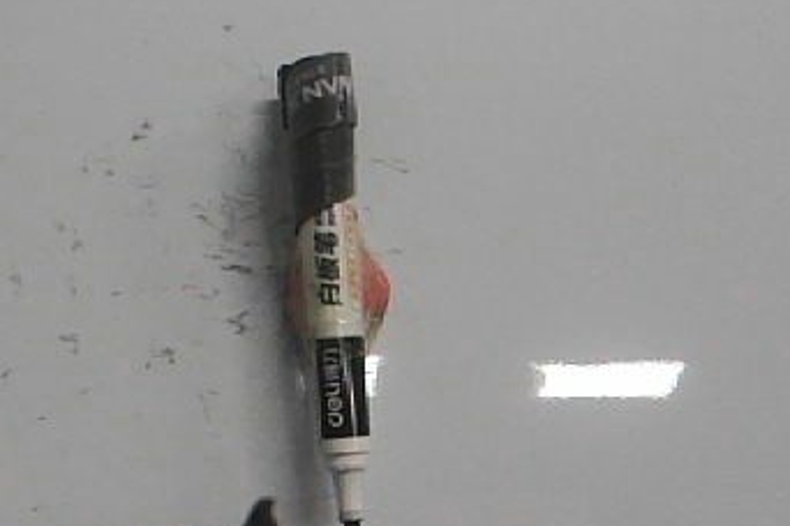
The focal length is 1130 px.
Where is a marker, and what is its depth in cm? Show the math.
Pixel: (340, 284)
Edge pixels: (289, 303), (386, 298)
Apparent span = sqrt((386 - 289)^2 + (303 - 298)^2) = 97 px
Real span ≈ 2.8 cm
Distance = focal length * real span / apparent span = 1130 * 2.8 / 97 = 32.6 cm
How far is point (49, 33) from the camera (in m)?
0.342
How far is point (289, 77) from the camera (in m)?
0.319
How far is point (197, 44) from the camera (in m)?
0.343
